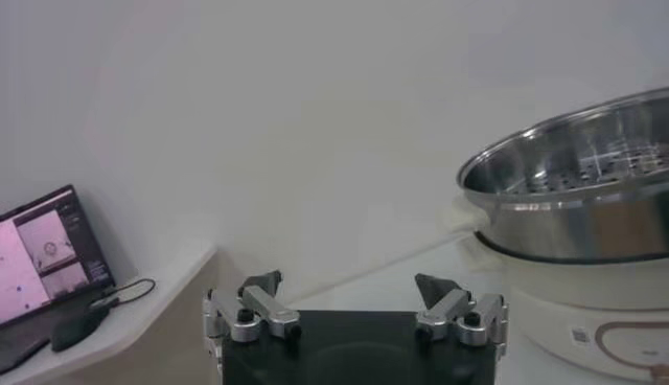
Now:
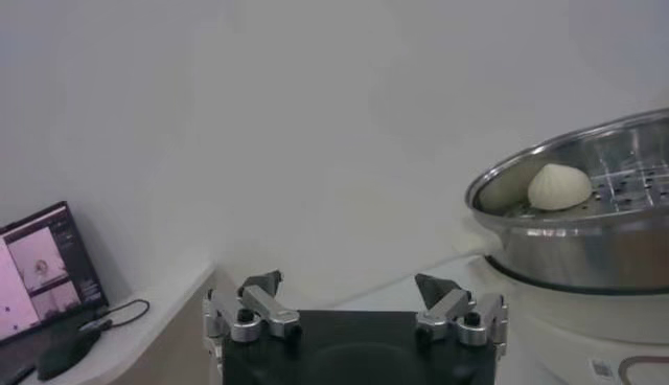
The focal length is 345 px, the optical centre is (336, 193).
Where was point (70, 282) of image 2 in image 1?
[78, 263]
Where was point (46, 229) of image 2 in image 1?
[54, 212]
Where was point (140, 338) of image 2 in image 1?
[147, 313]
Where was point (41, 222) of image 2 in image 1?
[48, 205]
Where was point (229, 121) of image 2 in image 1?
[230, 106]
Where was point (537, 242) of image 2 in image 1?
[524, 216]
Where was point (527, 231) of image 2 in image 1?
[515, 207]
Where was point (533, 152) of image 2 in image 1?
[524, 134]
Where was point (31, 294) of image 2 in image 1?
[41, 274]
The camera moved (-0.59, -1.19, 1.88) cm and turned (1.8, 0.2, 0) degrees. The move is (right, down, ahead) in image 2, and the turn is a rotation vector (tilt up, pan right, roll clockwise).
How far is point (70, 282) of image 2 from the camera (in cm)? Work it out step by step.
In image 1: (78, 263)
Lens distortion: small
Corrected for the turn = (78, 263) rotated by (-1.8, -0.2, 0) degrees = (74, 275)
Parallax in y = 275 − 282 = -7 px, too small to triangulate
Depth ≈ 75.2 cm
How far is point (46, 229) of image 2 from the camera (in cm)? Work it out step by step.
In image 1: (54, 212)
Lens distortion: small
Corrected for the turn = (54, 212) rotated by (-1.8, -0.2, 0) degrees = (51, 223)
Parallax in y = 223 − 229 = -6 px, too small to triangulate
Depth ≈ 74.4 cm
